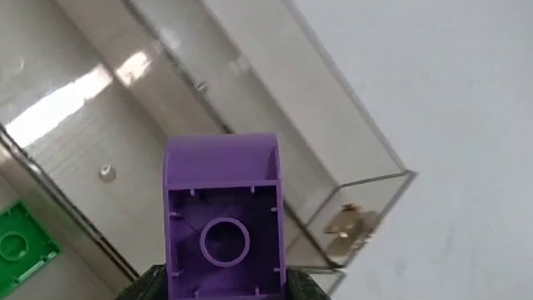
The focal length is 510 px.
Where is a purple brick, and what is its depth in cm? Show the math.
Location: (224, 211)
Opposite edges: (167, 243), (282, 238)
Span in pixels = √((282 − 167)² + (243 − 238)²) = 115 px
True span ≈ 3.1 cm
Depth = focal length × true span ÷ span in pixels = 510 × 3.1 ÷ 115 = 13.7 cm
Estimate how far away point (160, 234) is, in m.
0.283
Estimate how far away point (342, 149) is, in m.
0.334
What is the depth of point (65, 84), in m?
0.262
